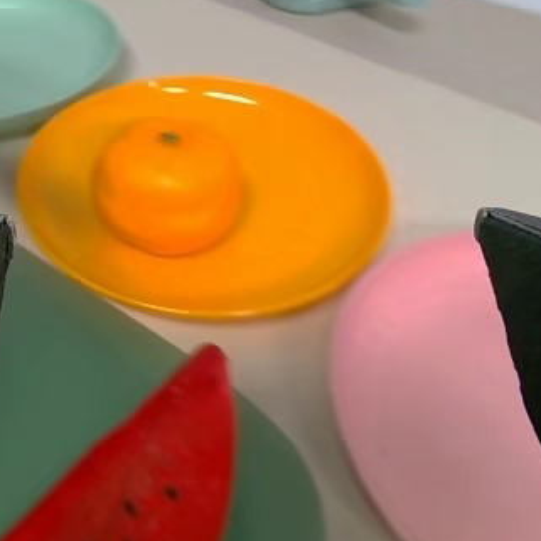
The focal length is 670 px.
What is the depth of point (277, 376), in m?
0.275
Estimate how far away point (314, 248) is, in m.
0.329
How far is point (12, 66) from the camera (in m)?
0.480
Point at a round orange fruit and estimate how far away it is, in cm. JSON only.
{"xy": [167, 182], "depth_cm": 30.1}
